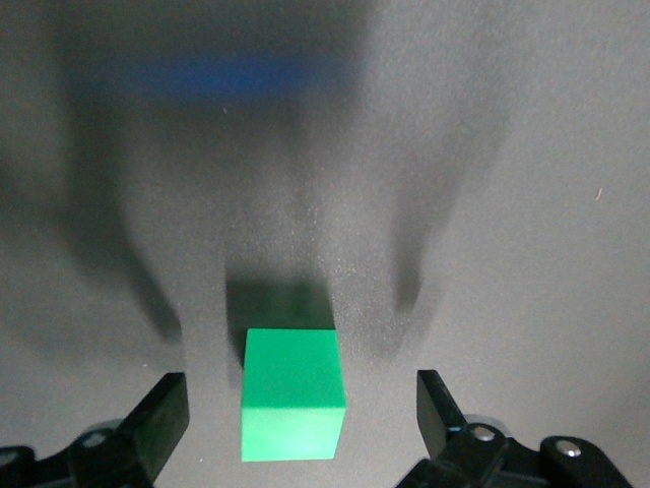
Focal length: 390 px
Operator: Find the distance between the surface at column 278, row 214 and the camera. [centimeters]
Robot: 12.0 centimetres
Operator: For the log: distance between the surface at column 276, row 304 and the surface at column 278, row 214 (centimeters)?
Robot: 3.9 centimetres
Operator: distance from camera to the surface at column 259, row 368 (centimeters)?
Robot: 13.9 centimetres
